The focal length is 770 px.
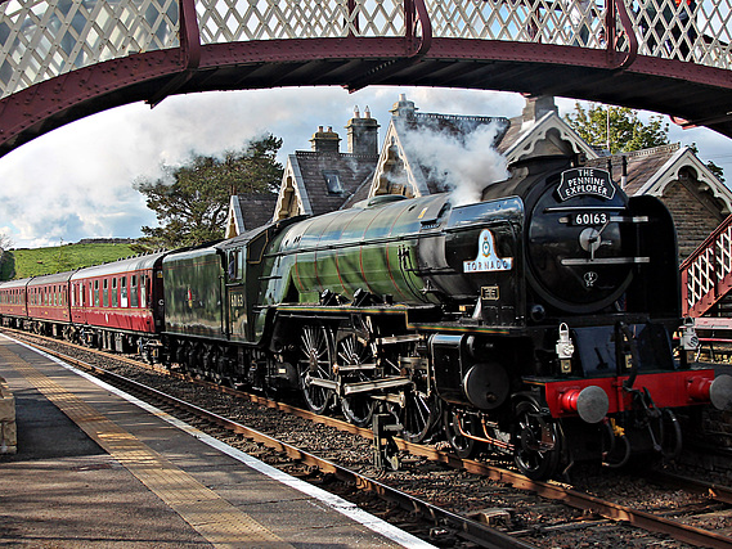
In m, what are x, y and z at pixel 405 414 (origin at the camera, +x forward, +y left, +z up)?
(9.01, -0.47, -1.64)

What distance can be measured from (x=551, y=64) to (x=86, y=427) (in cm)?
770

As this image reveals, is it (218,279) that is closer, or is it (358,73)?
(358,73)

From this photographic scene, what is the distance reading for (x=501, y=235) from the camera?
711cm

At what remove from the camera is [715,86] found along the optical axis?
37.1 ft

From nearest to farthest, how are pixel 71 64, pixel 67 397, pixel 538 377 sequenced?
pixel 538 377 → pixel 71 64 → pixel 67 397

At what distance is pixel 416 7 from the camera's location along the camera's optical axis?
30.9ft

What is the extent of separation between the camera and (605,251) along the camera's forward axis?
7487 mm

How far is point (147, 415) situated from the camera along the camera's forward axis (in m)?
10.9

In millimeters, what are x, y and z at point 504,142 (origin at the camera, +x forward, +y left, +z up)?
(21839, -3924, 3743)

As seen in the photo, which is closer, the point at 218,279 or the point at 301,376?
the point at 301,376

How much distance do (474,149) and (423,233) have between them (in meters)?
1.19

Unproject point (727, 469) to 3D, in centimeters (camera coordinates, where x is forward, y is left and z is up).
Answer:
(766, -357, -193)

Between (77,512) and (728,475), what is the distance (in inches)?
237

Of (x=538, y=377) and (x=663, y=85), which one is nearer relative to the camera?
(x=538, y=377)

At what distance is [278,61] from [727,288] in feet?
32.2

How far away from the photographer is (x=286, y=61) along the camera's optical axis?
9058 millimetres

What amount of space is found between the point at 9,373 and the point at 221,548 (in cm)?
1348

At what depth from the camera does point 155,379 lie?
17.6 m

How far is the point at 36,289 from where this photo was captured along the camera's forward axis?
120 ft

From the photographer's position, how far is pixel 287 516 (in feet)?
19.3

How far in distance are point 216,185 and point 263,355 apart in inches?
1148

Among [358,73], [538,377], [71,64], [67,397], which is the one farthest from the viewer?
[67,397]
